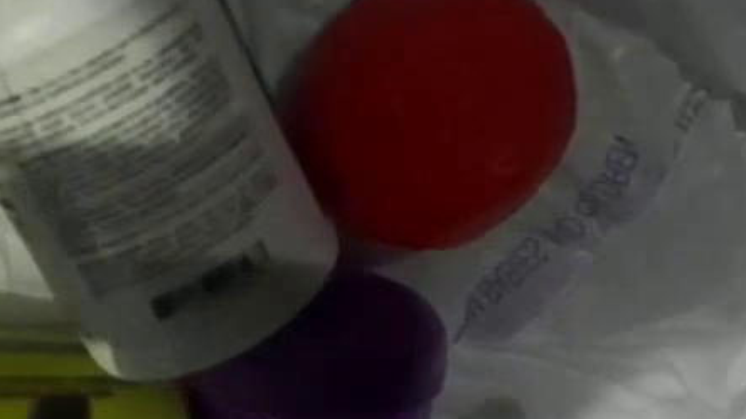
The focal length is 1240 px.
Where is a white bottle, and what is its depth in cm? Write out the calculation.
Position in the image: (88, 73)
Edges: (4, 205), (258, 82)
Apparent size = √((258 - 4)² + (205 - 82)²) = 282 px
Physical size ≈ 4.0 cm
Distance = focal length · physical size / apparent size = 1240 · 4.0 / 282 = 17.6 cm
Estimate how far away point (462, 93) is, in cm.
18.1
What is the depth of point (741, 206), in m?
0.23
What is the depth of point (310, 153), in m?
0.19
